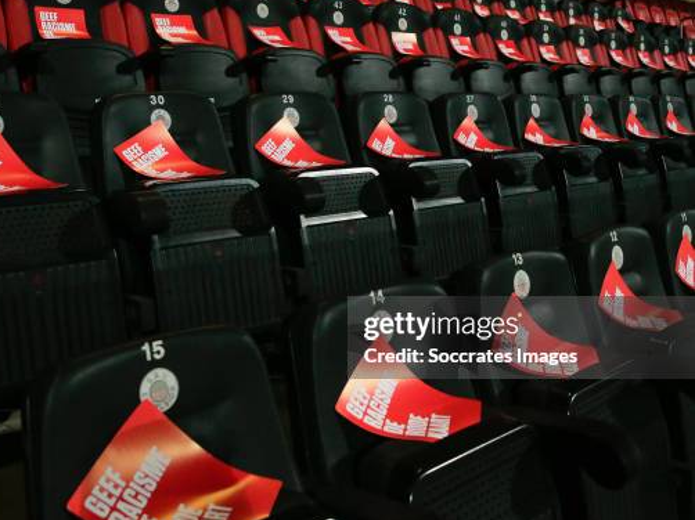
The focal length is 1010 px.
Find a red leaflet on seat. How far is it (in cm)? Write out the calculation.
Pixel: (402, 403)
Edges: (345, 386), (478, 422)
Apparent size = √((478 - 345)² + (422 - 386)²) = 138 px
True size ≈ 29.1 cm
Depth = focal length × true size / apparent size = 1010 × 29.1 / 138 = 213.0 cm
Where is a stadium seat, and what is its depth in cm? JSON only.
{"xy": [3, 245], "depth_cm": 239.6}
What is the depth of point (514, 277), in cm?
245.4
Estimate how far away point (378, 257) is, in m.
3.06
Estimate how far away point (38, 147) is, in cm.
282.5
